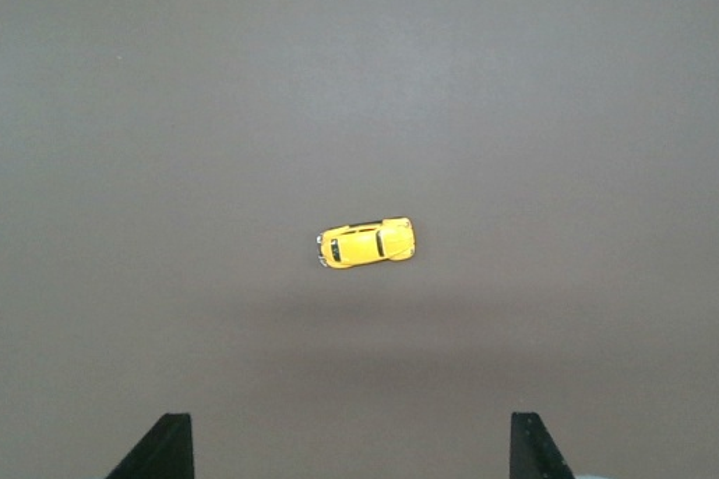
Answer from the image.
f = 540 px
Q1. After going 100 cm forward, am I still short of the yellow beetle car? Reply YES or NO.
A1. NO

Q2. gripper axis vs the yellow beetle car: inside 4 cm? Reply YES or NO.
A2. YES

